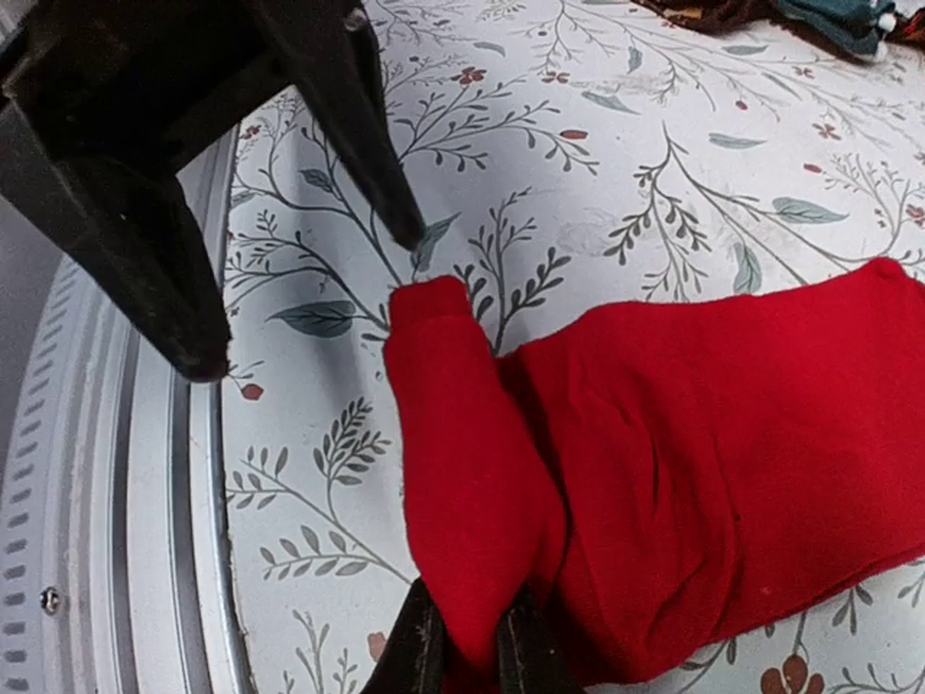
[INFO] alignment offset from the gripper's centerline to the folded red cuff (centimeters): left 0 and up 3
[INFO] the socks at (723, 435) offset left or right of the fingertips (centimeters): right 6
[INFO] end effector advance needed to reach the socks (centimeters): 2
